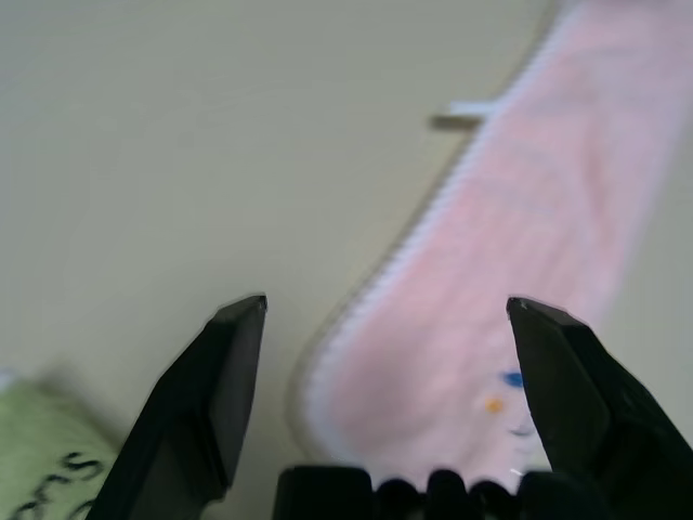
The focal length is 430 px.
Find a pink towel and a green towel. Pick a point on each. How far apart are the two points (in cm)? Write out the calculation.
Pink towel: at (407, 392), depth ≈ 22.3 cm
Green towel: at (56, 460), depth ≈ 17.4 cm
Offset in the image plane ≈ 15.1 cm
Depth offset = 22.3 − 17.4 = 4.9 cm
Straight-line distance = √(offset in the image plane² + depth offset²) = √(15.1² + 4.9²) = 15.9 cm
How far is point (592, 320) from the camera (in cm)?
24.4
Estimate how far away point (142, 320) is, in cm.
23.8
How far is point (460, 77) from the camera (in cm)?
33.3
